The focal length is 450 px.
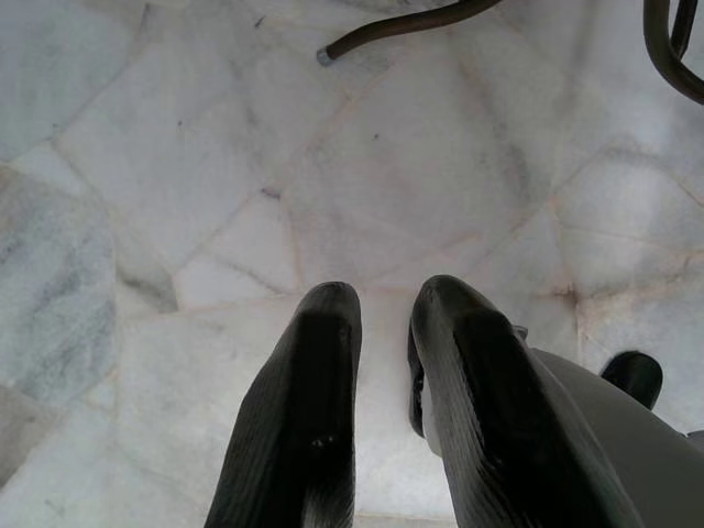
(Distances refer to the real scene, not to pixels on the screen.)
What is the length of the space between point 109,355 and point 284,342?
2.362ft

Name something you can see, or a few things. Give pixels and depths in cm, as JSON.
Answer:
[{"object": "floor", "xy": [375, 165], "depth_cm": 66.4}]

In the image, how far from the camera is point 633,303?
0.614 metres

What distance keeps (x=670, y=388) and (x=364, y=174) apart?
1.692 feet

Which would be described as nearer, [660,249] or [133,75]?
[660,249]

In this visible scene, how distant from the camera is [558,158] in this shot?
642mm

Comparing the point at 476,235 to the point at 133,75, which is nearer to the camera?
the point at 476,235

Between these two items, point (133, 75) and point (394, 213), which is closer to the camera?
point (394, 213)

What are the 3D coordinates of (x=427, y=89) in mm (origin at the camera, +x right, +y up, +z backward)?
(107, 258, -666)

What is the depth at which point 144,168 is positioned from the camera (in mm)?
702

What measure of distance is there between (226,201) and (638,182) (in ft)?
1.981

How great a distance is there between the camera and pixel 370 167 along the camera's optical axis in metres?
0.664

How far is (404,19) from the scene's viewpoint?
564 mm

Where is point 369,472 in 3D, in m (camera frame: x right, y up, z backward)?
(0.018, -0.294, -0.620)

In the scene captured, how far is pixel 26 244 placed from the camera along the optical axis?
712 millimetres

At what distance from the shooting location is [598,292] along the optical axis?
0.620 m

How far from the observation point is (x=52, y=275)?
0.701 metres

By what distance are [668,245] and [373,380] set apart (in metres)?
0.454
